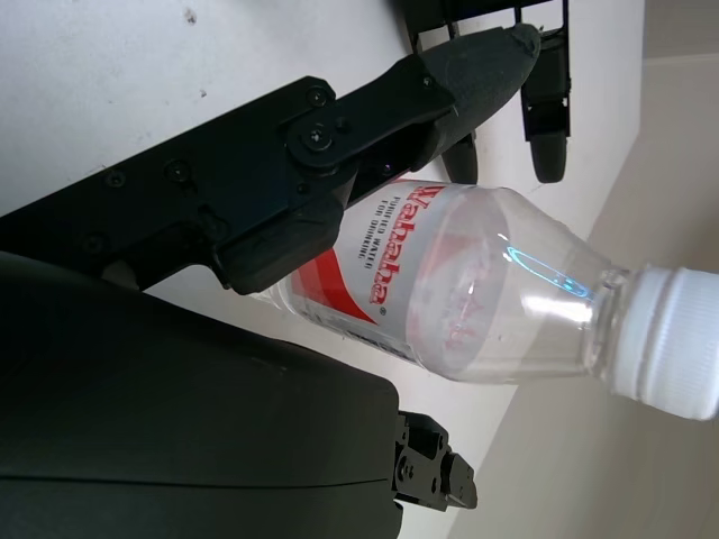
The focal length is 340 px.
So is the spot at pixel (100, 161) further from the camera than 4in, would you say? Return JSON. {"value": true}
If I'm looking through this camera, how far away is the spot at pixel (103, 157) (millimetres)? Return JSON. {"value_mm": 139}
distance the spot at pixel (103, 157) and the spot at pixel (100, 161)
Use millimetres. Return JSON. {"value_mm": 2}
